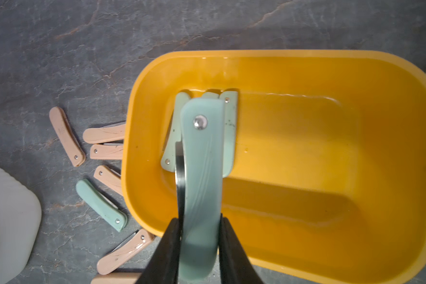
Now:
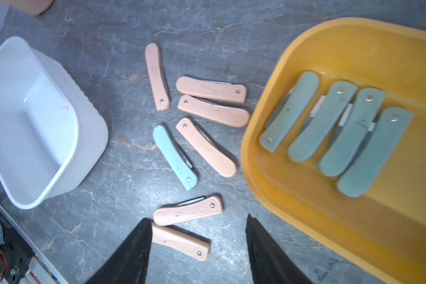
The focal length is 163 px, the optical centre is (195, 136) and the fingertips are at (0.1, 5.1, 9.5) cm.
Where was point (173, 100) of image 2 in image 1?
[87, 152]
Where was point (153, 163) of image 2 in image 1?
[87, 217]
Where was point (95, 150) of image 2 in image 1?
[28, 226]
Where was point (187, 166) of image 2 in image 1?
[113, 209]
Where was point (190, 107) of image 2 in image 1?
[100, 154]
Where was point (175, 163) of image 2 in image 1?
[102, 210]
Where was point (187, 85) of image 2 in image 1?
[92, 135]
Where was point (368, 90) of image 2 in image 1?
[224, 94]
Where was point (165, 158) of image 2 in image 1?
[93, 209]
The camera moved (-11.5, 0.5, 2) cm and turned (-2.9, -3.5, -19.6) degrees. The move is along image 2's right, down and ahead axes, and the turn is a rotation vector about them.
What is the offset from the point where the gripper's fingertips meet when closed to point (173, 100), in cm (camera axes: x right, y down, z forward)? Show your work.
In image 1: (87, 152)
Lens distortion: small
Corrected for the turn = (87, 152) rotated by (2.9, 3.5, 19.6) degrees = (103, 109)
Disparity in x = 103 - 173 = -70 px
Pixels from centre = 103 - 195 = -92 px
Depth = (focal length × move right - pixels from centre × move ahead) / disparity = (163 × (-11.5) - (-92) × 2) / (-70) = (-1874.5 - (-184)) / (-70) = -1690.5 / (-70) = 24.1 cm
Right of the camera ≈ -3.4 cm
Down from the camera ≈ -5.0 cm
Offset = (right, down, depth) - fingertips = (-3.4, -5.0, 24.1) - (0.1, 5.1, 9.5) = (-3.5, -10.1, 14.6) cm
Between the fingers? no
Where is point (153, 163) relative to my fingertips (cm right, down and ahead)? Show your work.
In image 1: (87, 217)
Lens distortion: small
Corrected for the turn = (87, 217) rotated by (2.9, 3.5, 19.6) degrees = (84, 168)
Disparity in x = 84 - 153 = -69 px
Pixels from centre = 84 - 195 = -111 px
Depth = (focal length × move right - pixels from centre × move ahead) / disparity = (163 × (-11.5) - (-111) × 2) / (-69) = (-1874.5 - (-222)) / (-69) = -1652.5 / (-69) = 23.9 cm
Right of the camera ≈ -6.3 cm
Down from the camera ≈ 3.7 cm
Offset = (right, down, depth) - fingertips = (-6.3, 3.7, 23.9) - (0.1, 5.1, 9.5) = (-6.4, -1.4, 14.4) cm
Between the fingers? no
